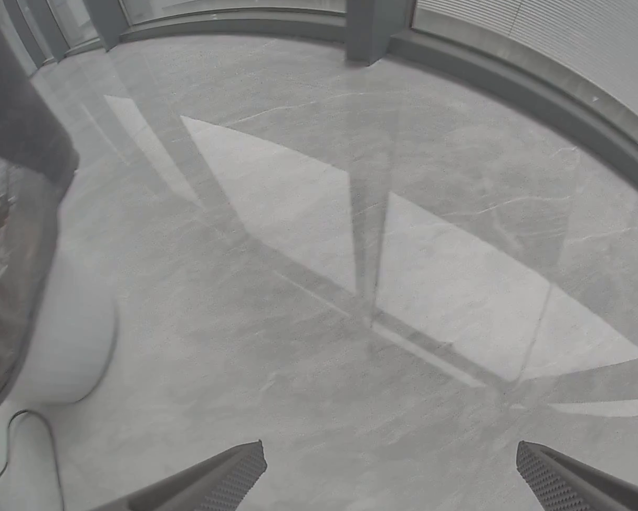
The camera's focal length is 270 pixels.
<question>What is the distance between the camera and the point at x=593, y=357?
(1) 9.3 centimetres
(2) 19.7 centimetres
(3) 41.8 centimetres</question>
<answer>(2)</answer>
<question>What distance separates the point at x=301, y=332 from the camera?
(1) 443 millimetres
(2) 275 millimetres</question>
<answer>(2)</answer>
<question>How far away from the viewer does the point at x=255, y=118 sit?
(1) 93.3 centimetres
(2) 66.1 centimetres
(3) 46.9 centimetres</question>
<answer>(3)</answer>
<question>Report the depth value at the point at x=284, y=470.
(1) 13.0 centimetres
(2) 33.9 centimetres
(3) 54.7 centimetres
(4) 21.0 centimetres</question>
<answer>(4)</answer>
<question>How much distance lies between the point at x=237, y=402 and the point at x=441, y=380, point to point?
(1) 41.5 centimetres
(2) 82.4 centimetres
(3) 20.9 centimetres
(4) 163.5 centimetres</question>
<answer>(3)</answer>
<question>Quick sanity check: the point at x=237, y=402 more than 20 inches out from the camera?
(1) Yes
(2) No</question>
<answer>(2)</answer>
